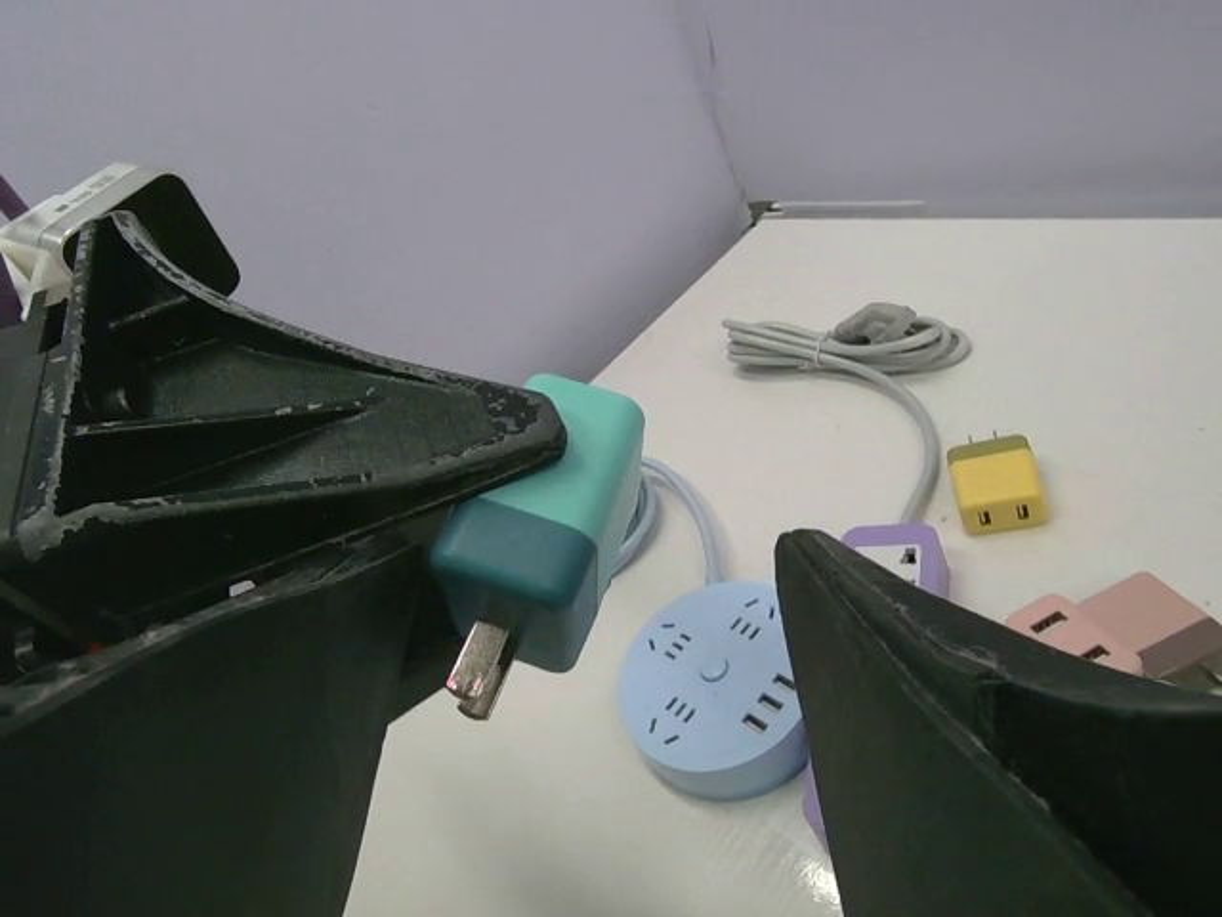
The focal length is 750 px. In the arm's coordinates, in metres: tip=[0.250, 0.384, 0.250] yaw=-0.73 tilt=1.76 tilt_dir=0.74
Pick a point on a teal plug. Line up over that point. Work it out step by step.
Teal plug: pixel (524, 554)
Where the gripper would land: (593, 546)
Gap right in the image ≈ -0.004 m
Gap up in the image ≈ -0.018 m
Image right, in the arm's axes = (cos(yaw), sin(yaw)) = (cos(-0.73), sin(-0.73)) = (0.745, -0.667)
Image up, in the arm's axes = (-sin(yaw), cos(yaw)) = (0.667, 0.745)
Move = gap right * image right + gap up * image up = -0.004 * (0.745, -0.667) + (-0.018) * (0.667, 0.745) = (-0.015, -0.011) m
Target = tip + move = (0.250, 0.384) + (-0.015, -0.011) = (0.235, 0.373) m
Distance to move = sqrt((-0.015)^2 + (-0.011)^2) = 0.019 m
Lined up before moving (within 0.02 m)? 0.019 < 0.02, so yes
